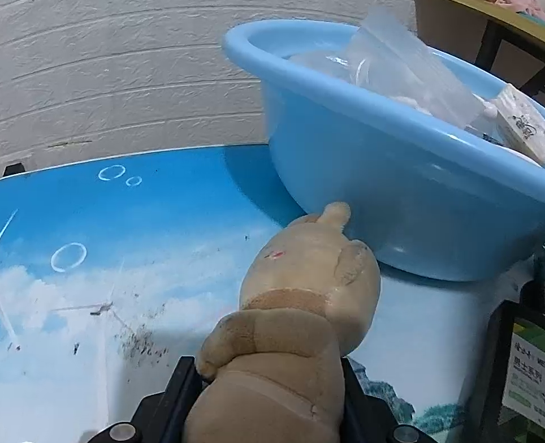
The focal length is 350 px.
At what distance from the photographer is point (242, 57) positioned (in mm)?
131

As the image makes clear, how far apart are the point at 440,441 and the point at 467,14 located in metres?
0.897

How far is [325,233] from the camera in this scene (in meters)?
0.122

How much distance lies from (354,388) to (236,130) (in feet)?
2.250

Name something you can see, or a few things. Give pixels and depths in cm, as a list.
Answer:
- dark bottle (533, 400): 9.9 cm

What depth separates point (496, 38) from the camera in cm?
56.8

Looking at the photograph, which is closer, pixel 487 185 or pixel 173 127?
pixel 487 185

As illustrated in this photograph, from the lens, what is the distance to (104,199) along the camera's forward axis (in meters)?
0.202

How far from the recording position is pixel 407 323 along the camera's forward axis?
15.4cm

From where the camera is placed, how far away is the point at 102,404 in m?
0.108

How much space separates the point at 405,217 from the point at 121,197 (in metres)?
0.164

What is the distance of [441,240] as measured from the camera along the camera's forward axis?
0.141 meters

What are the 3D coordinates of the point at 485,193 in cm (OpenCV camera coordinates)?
(7.7, -1.3, 10.9)

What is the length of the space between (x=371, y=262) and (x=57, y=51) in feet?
2.090

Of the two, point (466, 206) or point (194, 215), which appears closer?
point (466, 206)

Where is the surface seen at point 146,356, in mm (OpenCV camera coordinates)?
(-51, 54, 127)

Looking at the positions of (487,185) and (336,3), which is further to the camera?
(336,3)

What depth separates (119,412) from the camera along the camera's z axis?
0.349 feet
